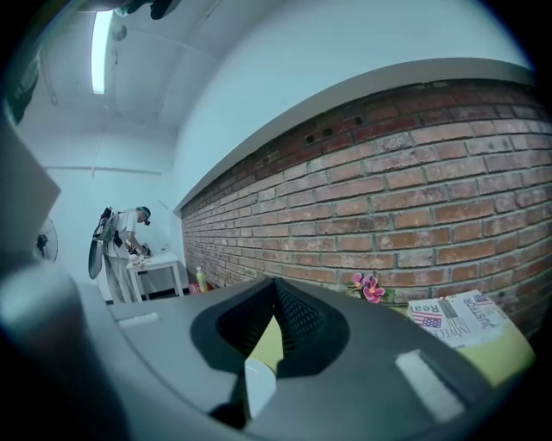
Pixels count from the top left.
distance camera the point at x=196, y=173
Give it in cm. About 93.4 cm
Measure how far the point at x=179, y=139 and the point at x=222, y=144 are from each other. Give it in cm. About 193.0 cm
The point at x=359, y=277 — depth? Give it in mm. About 285 mm
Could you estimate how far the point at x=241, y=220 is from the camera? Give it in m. About 0.752 m
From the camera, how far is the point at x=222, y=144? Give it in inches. About 25.3 in
